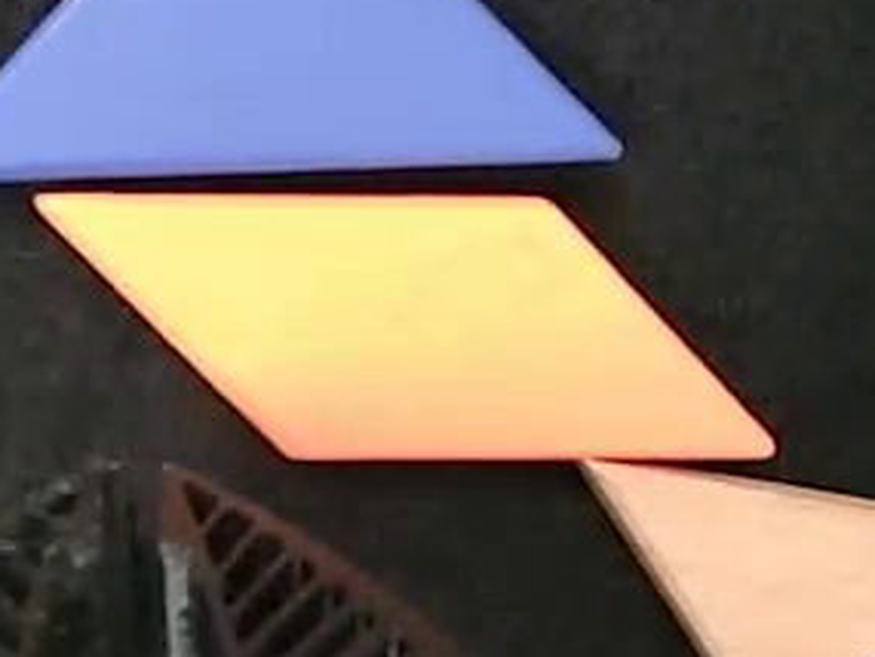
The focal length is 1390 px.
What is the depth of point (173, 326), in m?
0.134
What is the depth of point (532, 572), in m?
0.148
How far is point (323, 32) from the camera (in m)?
0.130
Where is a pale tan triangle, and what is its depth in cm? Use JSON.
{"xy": [805, 572], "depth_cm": 14.1}
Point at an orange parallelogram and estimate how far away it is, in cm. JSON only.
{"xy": [406, 326], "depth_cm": 13.4}
